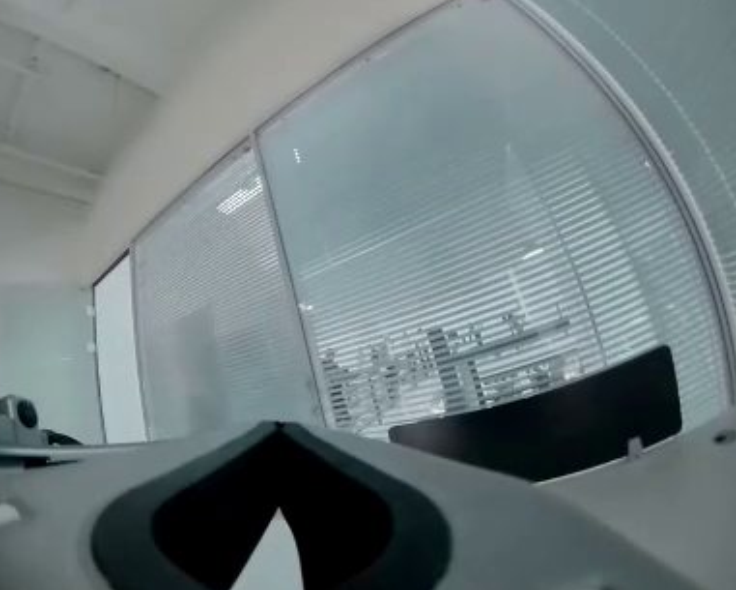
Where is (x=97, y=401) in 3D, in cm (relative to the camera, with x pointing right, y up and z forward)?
(-197.9, -88.8, 154.7)

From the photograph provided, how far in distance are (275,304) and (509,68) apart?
3.850ft

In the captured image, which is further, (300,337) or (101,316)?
(101,316)

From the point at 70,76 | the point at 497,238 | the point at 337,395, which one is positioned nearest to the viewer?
the point at 497,238

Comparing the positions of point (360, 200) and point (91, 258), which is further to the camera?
point (91, 258)

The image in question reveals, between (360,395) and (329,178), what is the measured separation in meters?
0.768

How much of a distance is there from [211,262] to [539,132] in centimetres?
136.3

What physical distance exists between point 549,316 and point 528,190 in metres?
0.344

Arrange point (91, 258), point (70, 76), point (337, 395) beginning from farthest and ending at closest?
point (91, 258) > point (70, 76) > point (337, 395)

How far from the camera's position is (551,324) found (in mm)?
765

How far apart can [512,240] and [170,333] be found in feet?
4.997

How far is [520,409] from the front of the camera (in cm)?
73.9

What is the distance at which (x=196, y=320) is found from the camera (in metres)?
1.210

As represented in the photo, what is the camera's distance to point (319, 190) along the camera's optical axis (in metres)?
1.046

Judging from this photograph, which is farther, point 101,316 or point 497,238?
point 101,316

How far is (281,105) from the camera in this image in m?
1.131

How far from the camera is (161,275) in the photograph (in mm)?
1344

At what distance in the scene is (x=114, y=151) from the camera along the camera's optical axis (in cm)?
179.0

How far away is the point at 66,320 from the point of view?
1499 mm

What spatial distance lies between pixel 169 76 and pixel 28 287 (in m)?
2.080

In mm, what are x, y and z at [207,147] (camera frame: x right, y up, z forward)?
(-832, 806, 1291)

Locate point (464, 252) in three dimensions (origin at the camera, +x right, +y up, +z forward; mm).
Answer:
(281, 119, 859)

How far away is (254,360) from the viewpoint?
1.075 meters
